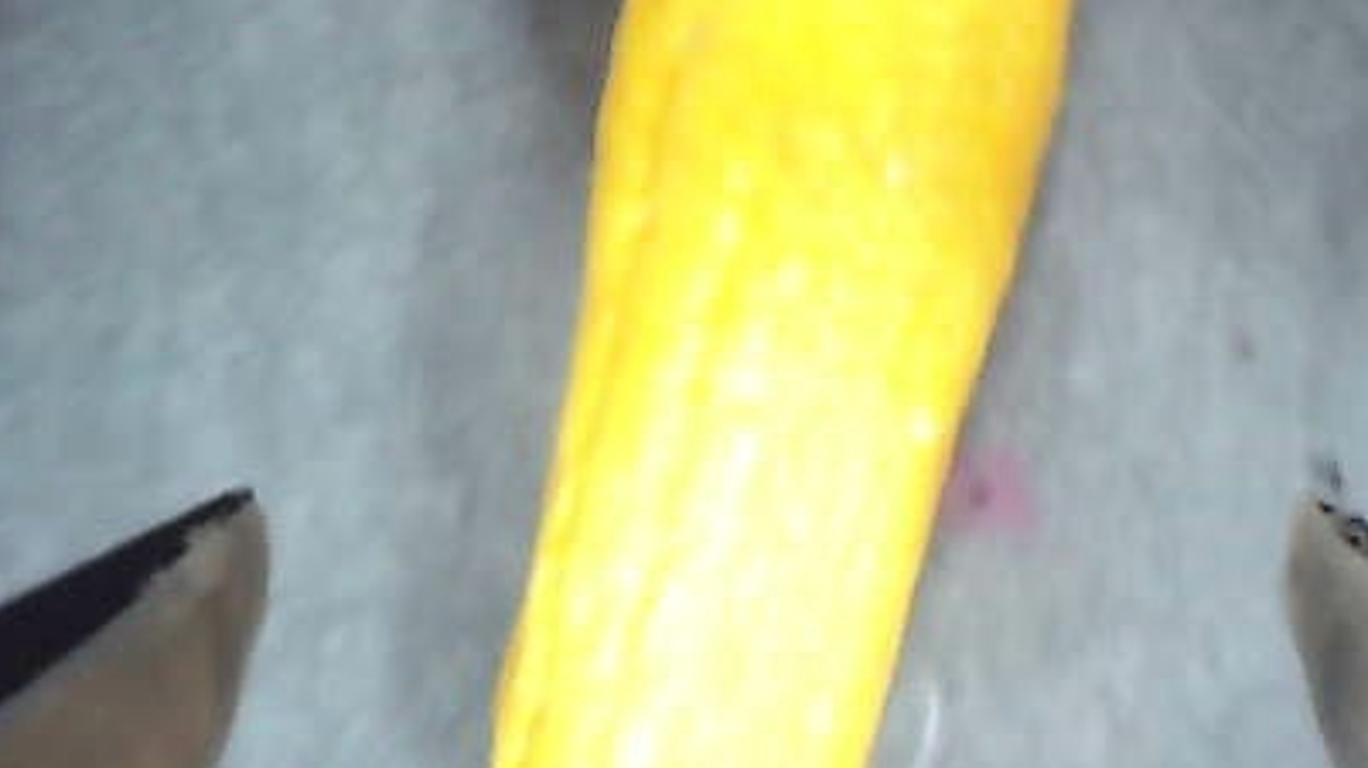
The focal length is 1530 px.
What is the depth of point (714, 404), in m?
0.137
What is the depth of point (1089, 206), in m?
0.166
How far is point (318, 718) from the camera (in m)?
0.192
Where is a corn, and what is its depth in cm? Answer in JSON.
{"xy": [813, 278], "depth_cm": 13.4}
